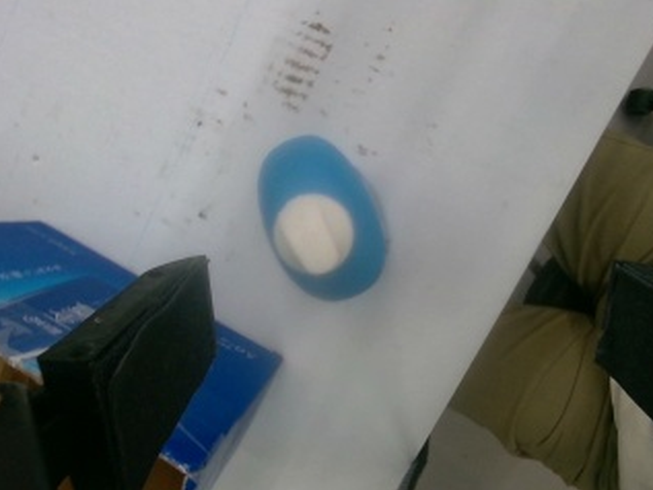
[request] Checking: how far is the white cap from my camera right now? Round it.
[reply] about 18 centimeters
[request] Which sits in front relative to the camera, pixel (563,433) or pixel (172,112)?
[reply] pixel (172,112)
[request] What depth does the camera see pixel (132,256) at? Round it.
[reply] about 40 centimeters
